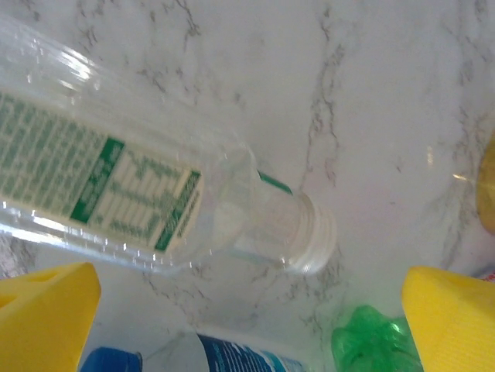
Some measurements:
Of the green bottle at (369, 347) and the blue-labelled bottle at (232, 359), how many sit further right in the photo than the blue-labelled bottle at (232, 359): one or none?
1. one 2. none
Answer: 1
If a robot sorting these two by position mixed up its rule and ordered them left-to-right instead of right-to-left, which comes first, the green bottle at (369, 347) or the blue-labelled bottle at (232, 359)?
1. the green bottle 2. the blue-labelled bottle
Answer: 2
